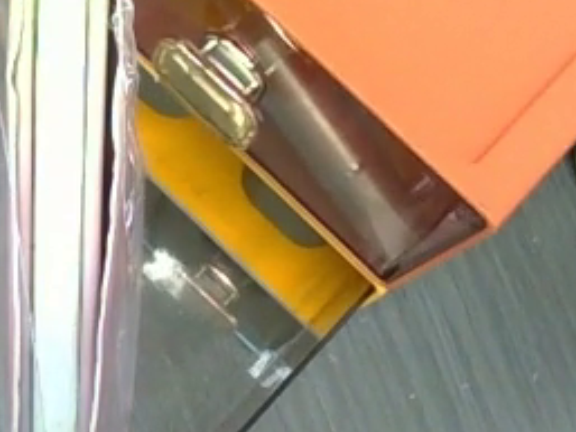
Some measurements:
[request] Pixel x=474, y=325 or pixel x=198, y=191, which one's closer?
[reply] pixel x=198, y=191
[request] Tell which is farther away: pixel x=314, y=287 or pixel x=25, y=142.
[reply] pixel x=314, y=287
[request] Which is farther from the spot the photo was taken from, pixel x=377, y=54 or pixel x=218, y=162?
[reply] pixel x=218, y=162
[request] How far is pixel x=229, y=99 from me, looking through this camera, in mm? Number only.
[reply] 287
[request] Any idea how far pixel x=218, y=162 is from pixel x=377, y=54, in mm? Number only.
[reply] 142
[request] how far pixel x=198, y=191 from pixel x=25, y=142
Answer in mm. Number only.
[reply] 283
